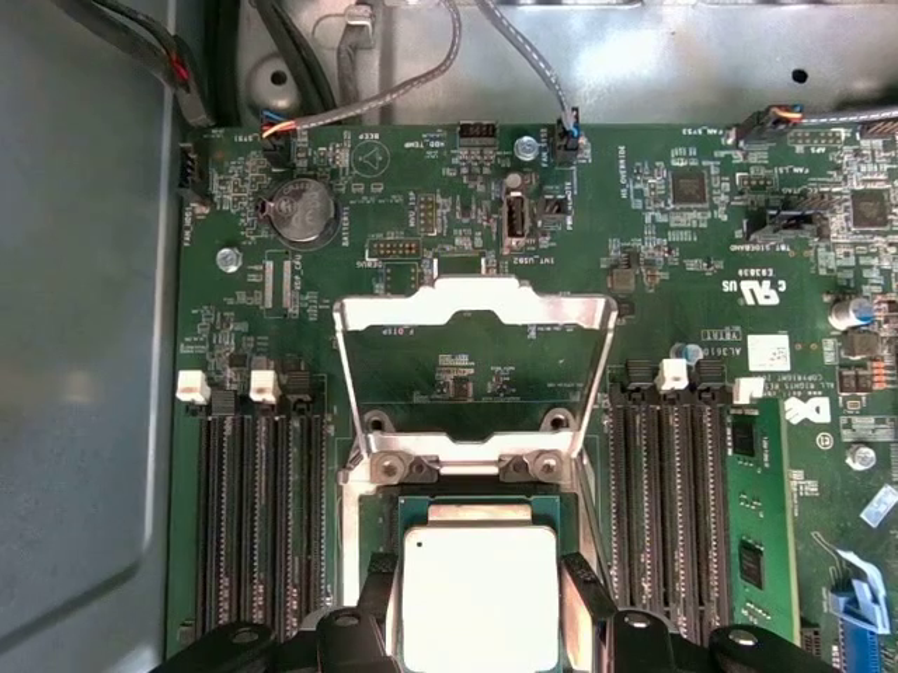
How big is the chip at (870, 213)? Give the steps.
True size: about 1.3 cm
Endpoints: (870, 189), (870, 229)
Apparent size = 229 - 189 = 40 px
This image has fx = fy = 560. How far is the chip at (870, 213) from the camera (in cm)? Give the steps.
Distance from the camera = focal length * true size / apparent size = 560 * 1.3 / 40 = 18.2 cm
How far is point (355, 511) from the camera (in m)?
0.17
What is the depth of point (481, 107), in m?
0.19
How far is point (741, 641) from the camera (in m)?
0.10
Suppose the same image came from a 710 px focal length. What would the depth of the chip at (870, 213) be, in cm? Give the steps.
Distance from the camera = focal length * true size / apparent size = 710 * 1.3 / 40 = 23.1 cm
